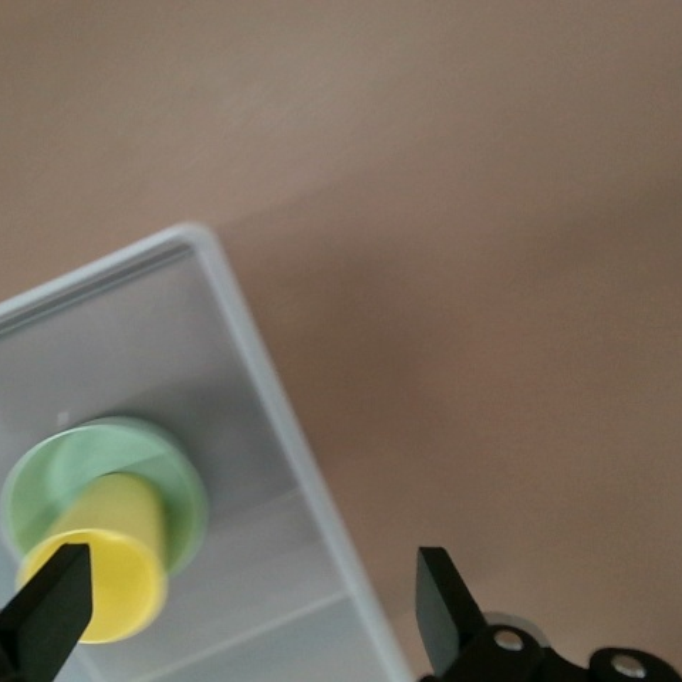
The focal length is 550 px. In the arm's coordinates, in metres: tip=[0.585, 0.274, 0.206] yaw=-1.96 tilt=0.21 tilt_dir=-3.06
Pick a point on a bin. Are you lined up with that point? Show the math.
Bin: at (273, 384)
Where the gripper would land: (245, 354)
Gap right in the picture ~ 0.019 m
Gap up in the picture ~ -0.022 m
Picture right, in the arm's axes = (cos(yaw), sin(yaw)) = (cos(-1.96), sin(-1.96)) = (-0.379, -0.925)
Picture up, in the arm's axes = (-sin(yaw), cos(yaw)) = (0.925, -0.379)
Move = gap right * picture right + gap up * picture up = 0.019 * (-0.379, -0.925) + (-0.022) * (0.925, -0.379) = (-0.028, -0.009) m
New position = tip + move = (0.585, 0.274) + (-0.028, -0.009) = (0.557, 0.265) m
Length of the move = sqrt((-0.028)**2 + (-0.009)**2) = 0.029 m
Lined up (within 0.02 m)? 0.029 >= 0.02, so no
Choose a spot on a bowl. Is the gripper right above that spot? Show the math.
Bowl: at (76, 469)
Where the gripper would land: (245, 354)
Gap right in the picture ~ -0.112 m
Gap up in the picture ~ -0.064 m
Picture right, in the arm's axes = (cos(yaw), sin(yaw)) = (cos(-1.96), sin(-1.96)) = (-0.379, -0.925)
Picture up, in the arm's axes = (-sin(yaw), cos(yaw)) = (0.925, -0.379)
Move = gap right * picture right + gap up * picture up = -0.112 * (-0.379, -0.925) + (-0.064) * (0.925, -0.379) = (-0.017, 0.128) m
New position = tip + move = (0.585, 0.274) + (-0.017, 0.128) = (0.568, 0.402) m
Length of the move = sqrt((-0.017)**2 + 0.128**2) = 0.129 m
Lined up (within 0.02 m)? 0.129 >= 0.02, so no
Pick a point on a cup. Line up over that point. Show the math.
Cup: at (103, 561)
Where the gripper would land: (245, 354)
Gap right in the picture ~ -0.073 m
Gap up in the picture ~ -0.065 m
Picture right, in the arm's axes = (cos(yaw), sin(yaw)) = (cos(-1.96), sin(-1.96)) = (-0.379, -0.925)
Picture up, in the arm's axes = (-sin(yaw), cos(yaw)) = (0.925, -0.379)
Move = gap right * picture right + gap up * picture up = -0.073 * (-0.379, -0.925) + (-0.065) * (0.925, -0.379) = (-0.032, 0.092) m
New position = tip + move = (0.585, 0.274) + (-0.032, 0.092) = (0.553, 0.366) m
Length of the move = sqrt((-0.032)**2 + 0.092**2) = 0.097 m
Lined up to begin with (within 0.02 m)? 0.097 >= 0.02, so no
